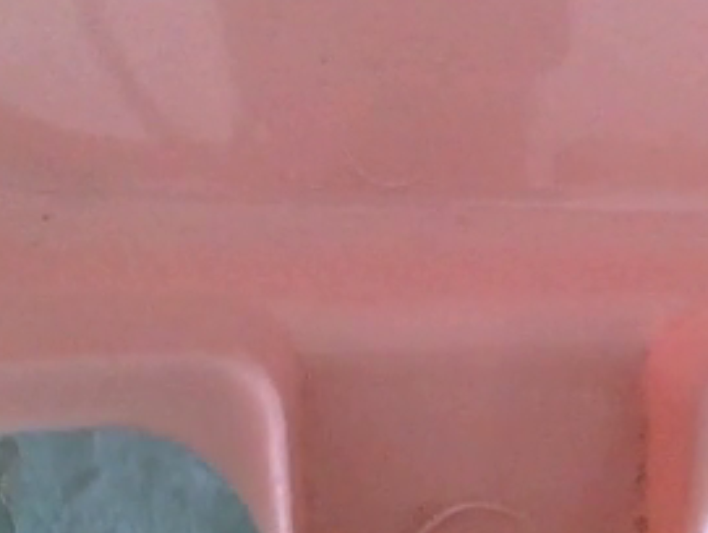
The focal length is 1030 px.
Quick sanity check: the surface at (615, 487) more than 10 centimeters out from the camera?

no

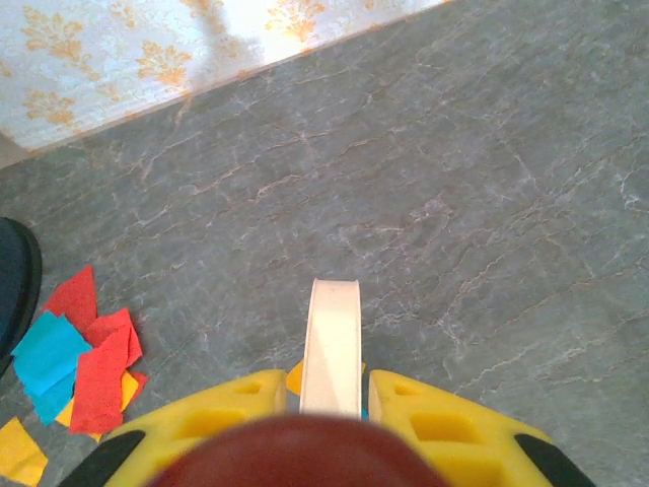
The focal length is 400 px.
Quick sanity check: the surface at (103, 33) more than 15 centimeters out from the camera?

yes

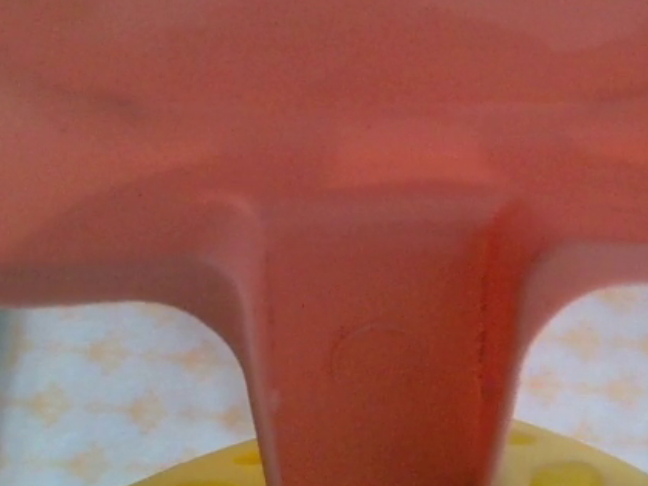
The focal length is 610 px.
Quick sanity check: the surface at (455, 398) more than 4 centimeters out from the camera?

yes

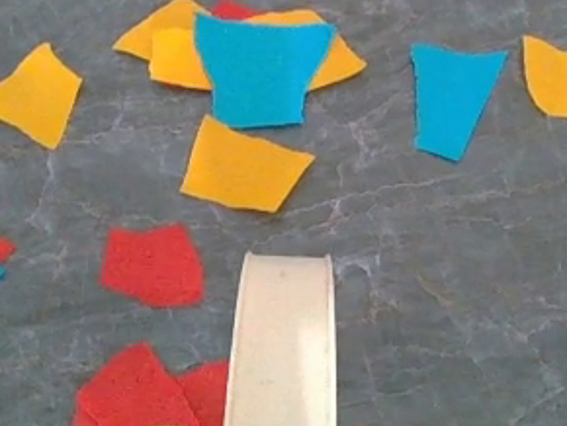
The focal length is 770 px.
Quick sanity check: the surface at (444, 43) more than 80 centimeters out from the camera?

no

